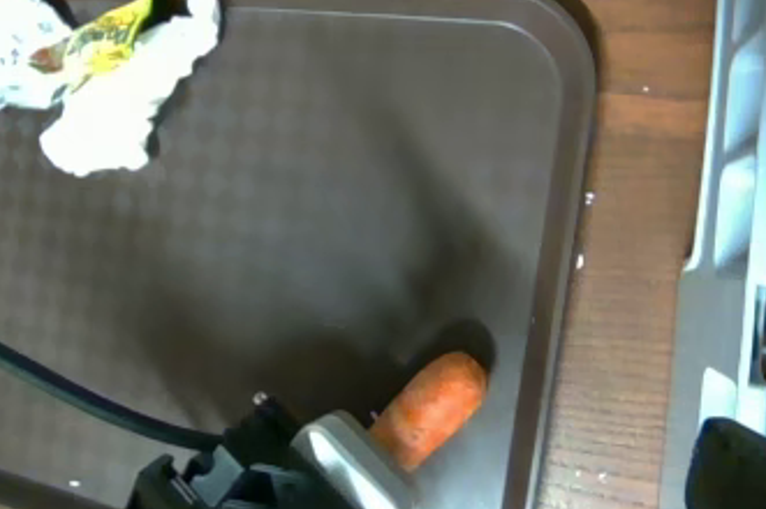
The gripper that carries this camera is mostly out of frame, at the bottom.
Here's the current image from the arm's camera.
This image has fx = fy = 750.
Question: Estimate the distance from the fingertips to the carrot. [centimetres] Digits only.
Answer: 23.3

